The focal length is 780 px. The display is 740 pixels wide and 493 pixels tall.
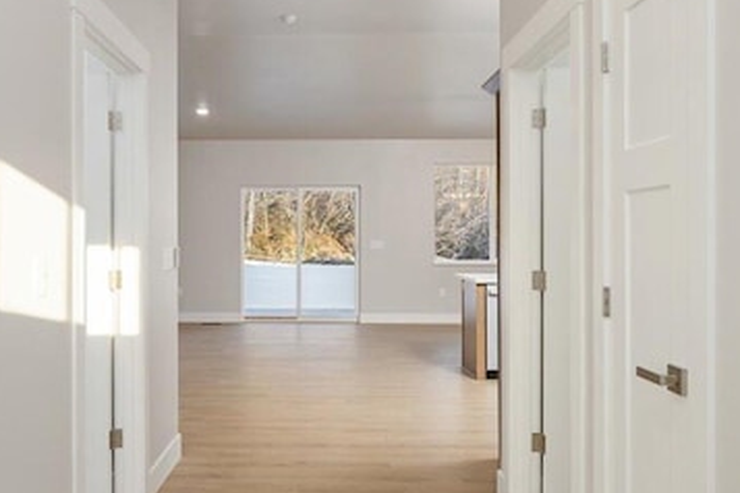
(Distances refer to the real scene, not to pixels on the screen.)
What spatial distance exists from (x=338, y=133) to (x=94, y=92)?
763 centimetres

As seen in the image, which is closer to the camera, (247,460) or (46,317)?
(46,317)

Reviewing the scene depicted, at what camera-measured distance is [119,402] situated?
134 inches

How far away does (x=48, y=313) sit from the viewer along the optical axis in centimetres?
225

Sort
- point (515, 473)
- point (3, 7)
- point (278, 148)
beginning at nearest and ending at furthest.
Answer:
point (3, 7), point (515, 473), point (278, 148)

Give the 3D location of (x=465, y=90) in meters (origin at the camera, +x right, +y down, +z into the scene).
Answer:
(1.03, -1.72, 8.73)

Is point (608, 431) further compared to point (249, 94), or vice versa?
point (249, 94)

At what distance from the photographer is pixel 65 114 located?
2392mm

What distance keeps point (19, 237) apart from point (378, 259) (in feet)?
30.8

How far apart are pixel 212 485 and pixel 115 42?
2185 millimetres

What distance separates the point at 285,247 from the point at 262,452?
7.09m

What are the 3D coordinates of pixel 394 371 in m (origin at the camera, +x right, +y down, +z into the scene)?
(0.22, 1.16, 7.31)

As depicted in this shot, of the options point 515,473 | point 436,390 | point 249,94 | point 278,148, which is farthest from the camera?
point 278,148

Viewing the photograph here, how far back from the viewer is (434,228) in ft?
37.6

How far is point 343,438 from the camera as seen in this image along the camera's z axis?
4.88 meters

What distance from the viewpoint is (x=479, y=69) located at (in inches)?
310

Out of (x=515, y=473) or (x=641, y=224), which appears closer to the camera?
(x=641, y=224)

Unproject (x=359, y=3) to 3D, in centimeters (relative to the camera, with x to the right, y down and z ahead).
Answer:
(-8, -161, 518)

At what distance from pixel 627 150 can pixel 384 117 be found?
7907 mm

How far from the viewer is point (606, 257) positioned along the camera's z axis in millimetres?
2351

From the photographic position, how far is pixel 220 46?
6.76 m

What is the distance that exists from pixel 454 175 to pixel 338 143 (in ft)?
5.74

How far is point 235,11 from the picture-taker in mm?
5321
